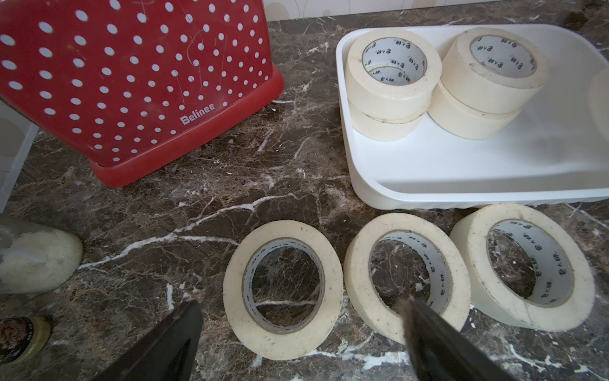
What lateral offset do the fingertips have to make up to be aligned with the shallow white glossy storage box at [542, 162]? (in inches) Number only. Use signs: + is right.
13
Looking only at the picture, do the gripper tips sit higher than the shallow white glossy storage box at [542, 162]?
no
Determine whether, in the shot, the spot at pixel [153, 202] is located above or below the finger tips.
above
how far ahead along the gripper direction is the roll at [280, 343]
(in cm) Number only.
5
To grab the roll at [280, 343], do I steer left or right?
left
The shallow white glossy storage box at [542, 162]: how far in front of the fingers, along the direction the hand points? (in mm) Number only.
221
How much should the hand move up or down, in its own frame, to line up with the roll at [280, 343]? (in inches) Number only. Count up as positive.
-4
